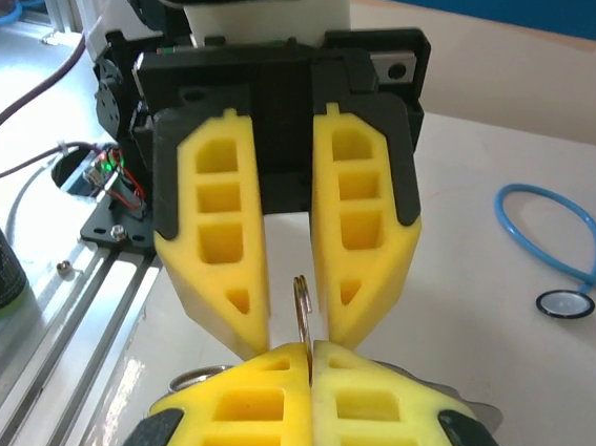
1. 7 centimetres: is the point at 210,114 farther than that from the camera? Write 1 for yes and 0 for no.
1
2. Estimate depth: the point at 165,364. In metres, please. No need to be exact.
0.30
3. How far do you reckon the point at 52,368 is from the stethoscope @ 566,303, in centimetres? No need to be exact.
42
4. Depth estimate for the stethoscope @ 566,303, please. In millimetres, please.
369
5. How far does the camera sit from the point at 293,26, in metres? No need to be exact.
0.14
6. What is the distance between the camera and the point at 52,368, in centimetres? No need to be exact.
29
